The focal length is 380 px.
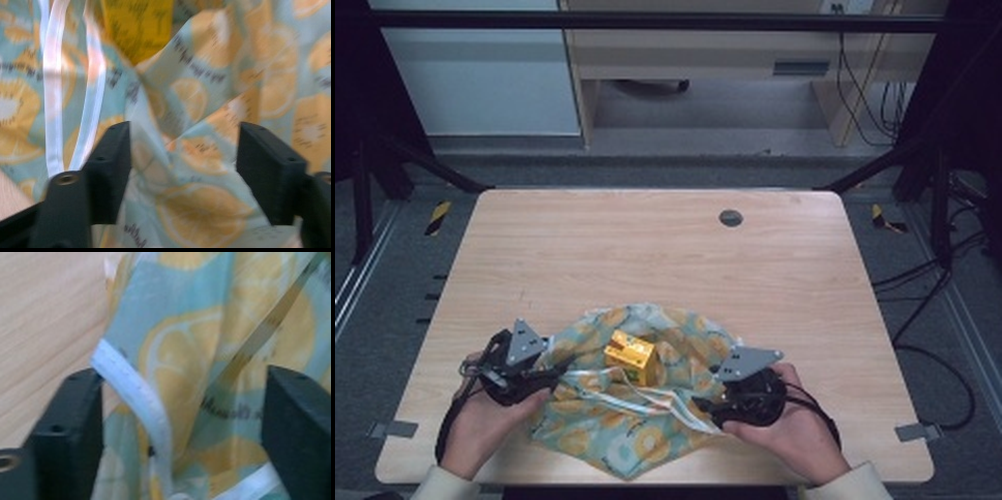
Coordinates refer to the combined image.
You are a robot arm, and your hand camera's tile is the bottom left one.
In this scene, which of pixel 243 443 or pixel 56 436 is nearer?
pixel 56 436

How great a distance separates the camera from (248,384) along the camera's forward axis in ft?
0.476

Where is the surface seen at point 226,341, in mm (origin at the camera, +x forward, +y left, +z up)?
(143, -22, 13)

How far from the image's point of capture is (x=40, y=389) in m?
0.178

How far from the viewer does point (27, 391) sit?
0.178 m

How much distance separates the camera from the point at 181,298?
13.7 centimetres

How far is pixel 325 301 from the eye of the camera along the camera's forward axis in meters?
0.156

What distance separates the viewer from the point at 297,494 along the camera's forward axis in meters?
0.085

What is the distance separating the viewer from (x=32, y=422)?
17.0cm

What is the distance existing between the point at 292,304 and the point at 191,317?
47 millimetres

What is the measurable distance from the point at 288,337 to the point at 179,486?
72mm

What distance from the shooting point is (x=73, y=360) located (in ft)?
0.606

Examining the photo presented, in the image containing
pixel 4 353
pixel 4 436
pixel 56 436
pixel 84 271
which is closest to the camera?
pixel 56 436

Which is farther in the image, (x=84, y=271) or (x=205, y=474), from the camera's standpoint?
(x=84, y=271)

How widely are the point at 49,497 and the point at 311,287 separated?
131 millimetres

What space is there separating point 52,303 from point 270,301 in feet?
0.390

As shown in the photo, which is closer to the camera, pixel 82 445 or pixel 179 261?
pixel 82 445

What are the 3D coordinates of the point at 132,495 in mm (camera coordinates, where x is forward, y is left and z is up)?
(120, 11, -38)

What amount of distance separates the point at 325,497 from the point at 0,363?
0.164 m

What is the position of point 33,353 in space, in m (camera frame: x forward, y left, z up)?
(0.189, 0.068, 0.012)

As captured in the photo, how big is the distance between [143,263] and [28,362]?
9.0cm

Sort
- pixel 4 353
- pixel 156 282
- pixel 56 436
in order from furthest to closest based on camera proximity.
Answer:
pixel 4 353 > pixel 156 282 > pixel 56 436

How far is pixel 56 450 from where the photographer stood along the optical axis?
72mm
